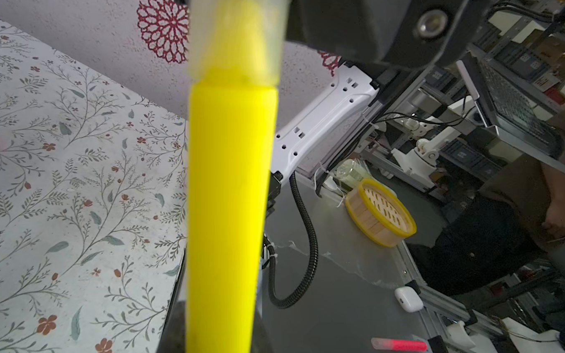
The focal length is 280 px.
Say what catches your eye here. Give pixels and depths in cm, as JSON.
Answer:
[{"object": "bamboo steamer", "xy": [379, 218], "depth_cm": 73.5}, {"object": "yellow pen", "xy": [231, 212], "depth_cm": 5.4}, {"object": "pink capped pen", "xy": [399, 344], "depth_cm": 56.0}]

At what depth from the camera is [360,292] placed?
611 mm

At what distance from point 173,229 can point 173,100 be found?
0.369 meters

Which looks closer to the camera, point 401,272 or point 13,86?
point 13,86

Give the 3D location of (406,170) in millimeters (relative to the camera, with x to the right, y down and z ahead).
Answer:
(454, -27, 1218)

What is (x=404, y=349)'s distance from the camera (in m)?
0.566

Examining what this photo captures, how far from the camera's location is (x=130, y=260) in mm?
351

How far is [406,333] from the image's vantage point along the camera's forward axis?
2.021ft

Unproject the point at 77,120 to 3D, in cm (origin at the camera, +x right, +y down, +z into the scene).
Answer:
(-37.0, -9.3, 43.3)

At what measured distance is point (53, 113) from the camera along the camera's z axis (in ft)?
1.344

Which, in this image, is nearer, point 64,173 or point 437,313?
point 64,173

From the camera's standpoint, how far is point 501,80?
0.638 metres

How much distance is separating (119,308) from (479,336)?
2.494 feet

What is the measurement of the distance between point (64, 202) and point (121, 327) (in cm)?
17.8

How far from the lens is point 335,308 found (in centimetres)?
53.7

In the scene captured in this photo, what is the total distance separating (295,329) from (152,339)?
0.219 m

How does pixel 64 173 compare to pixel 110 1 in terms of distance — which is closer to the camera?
pixel 64 173

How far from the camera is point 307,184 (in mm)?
764
